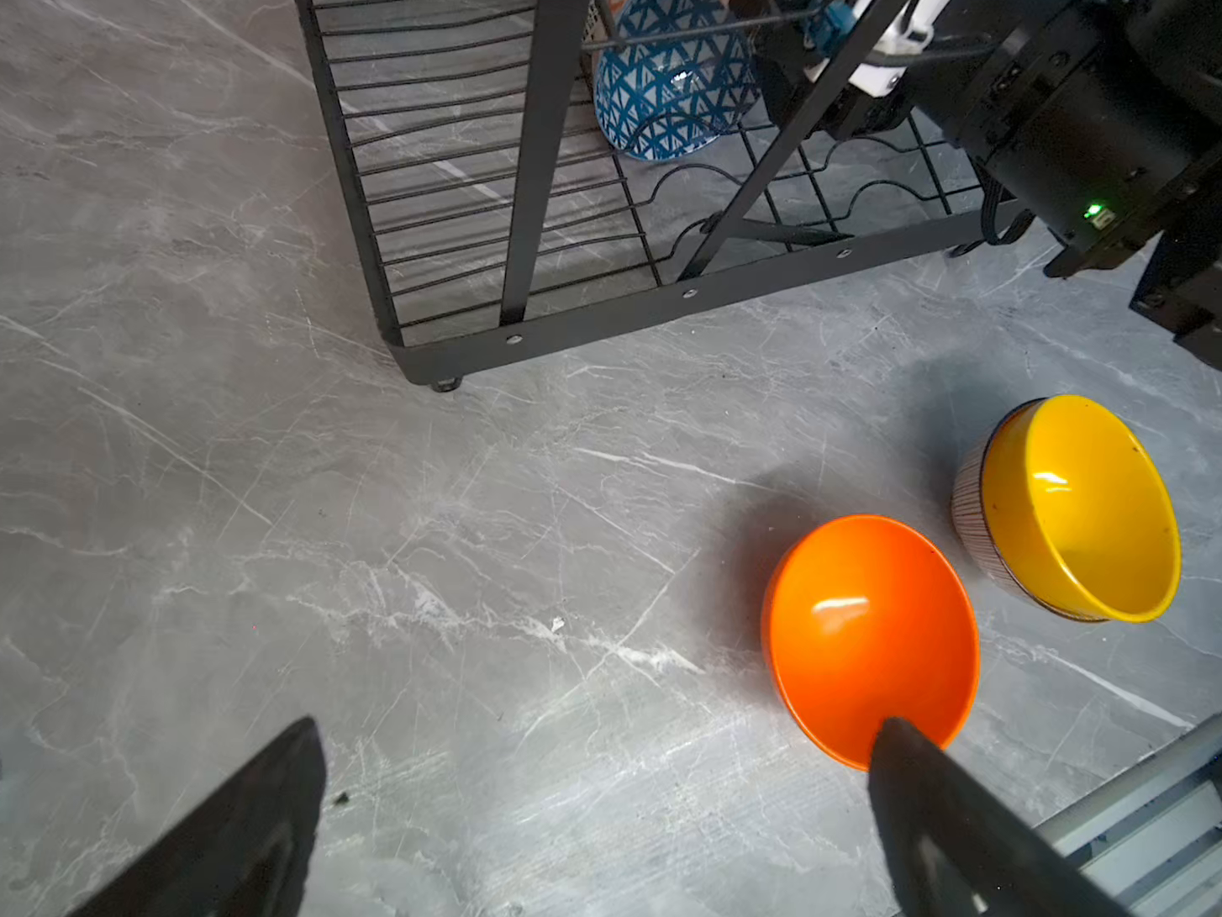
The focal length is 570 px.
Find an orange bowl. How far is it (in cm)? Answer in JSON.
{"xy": [870, 634], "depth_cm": 31.2}
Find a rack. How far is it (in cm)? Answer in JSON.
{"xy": [534, 245], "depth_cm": 20.8}
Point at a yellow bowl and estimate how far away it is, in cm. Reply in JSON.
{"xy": [1077, 500], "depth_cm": 33.1}
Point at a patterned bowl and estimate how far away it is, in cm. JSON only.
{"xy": [674, 91], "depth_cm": 36.1}
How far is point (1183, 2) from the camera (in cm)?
16.7
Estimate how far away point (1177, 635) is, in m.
0.367
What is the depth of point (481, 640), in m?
0.295
